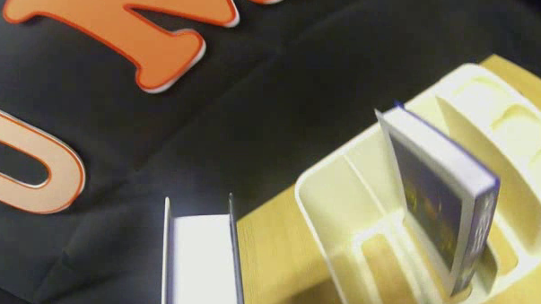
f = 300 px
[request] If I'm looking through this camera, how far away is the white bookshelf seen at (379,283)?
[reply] around 38.5 cm
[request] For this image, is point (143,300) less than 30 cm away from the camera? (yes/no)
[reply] no
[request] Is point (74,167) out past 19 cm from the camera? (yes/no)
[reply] yes
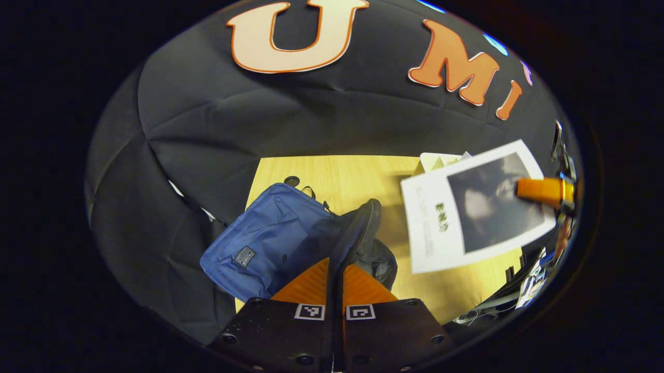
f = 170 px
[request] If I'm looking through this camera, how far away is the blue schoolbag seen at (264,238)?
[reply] around 31.2 cm
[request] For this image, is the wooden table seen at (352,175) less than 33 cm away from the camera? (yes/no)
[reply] no
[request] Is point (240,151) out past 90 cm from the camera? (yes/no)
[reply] no
